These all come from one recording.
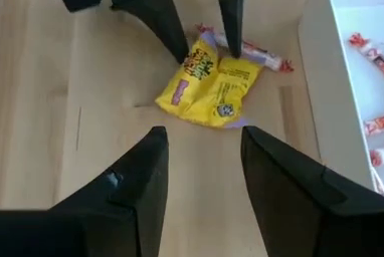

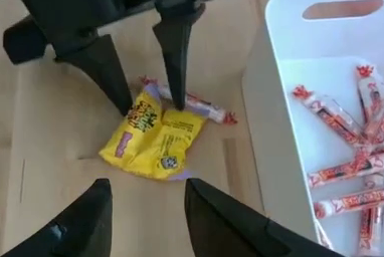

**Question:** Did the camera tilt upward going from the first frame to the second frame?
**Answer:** Yes

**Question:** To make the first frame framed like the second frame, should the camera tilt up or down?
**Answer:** Up

